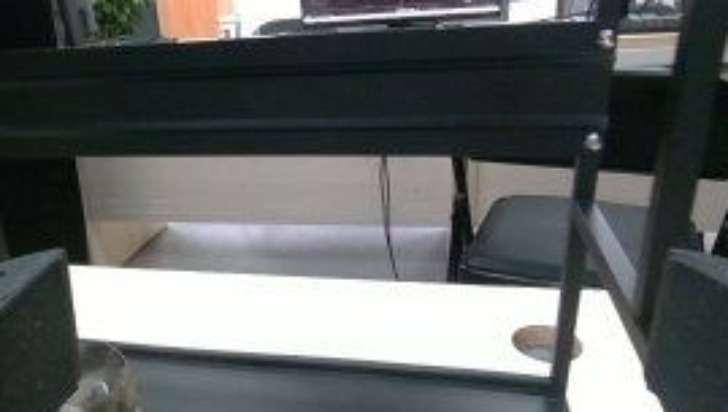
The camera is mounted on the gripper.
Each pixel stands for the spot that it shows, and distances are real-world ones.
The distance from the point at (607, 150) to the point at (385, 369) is 75.6 cm.
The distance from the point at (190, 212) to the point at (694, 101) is 180.3 cm.
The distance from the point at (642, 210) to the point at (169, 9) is 377.6 cm.
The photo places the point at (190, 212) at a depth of 189.4 cm.
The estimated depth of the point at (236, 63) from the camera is 35.5 cm.
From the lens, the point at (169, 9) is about 419.2 cm away.
